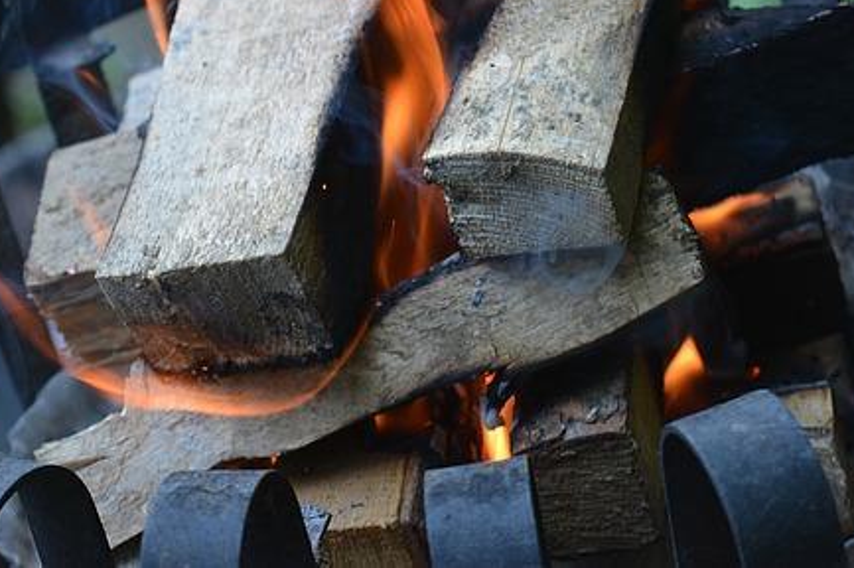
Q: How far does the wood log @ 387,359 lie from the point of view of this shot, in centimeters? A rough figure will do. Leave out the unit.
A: 95
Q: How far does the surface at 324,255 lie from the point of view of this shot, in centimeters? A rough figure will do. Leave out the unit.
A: 94
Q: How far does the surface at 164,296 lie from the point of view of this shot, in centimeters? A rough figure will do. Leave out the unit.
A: 93
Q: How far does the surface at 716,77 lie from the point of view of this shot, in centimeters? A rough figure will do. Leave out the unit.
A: 100
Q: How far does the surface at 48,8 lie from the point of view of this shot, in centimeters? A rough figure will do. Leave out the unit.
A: 115
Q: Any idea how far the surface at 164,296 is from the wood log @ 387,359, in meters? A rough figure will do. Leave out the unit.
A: 0.09
